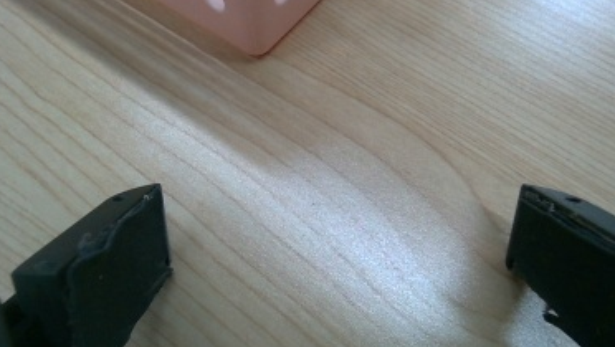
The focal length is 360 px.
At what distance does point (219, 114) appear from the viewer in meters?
0.115

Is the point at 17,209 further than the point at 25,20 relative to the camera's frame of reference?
No

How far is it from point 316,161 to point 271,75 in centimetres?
3.5

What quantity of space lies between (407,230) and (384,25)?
0.074 metres

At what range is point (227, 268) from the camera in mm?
97

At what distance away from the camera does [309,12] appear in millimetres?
130

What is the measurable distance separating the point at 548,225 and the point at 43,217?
128 mm

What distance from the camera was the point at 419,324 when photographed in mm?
92

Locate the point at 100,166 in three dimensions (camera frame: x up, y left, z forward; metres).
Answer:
(0.002, 0.063, 0.108)

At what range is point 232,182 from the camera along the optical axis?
0.106 m

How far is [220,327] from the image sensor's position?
92mm

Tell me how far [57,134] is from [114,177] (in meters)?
0.026

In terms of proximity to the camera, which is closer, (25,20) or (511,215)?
(511,215)

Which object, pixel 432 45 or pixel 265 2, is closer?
pixel 265 2

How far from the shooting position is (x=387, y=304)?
9.4 cm

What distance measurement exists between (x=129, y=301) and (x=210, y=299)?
0.028m

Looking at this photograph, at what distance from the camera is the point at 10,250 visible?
9.9 centimetres

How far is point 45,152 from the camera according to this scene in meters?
0.110

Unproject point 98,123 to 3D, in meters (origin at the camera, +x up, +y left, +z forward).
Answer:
(0.016, 0.067, 0.114)

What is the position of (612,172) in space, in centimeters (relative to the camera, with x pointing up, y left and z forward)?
(0.0, -9.1, 10.8)

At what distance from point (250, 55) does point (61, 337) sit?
0.097 meters
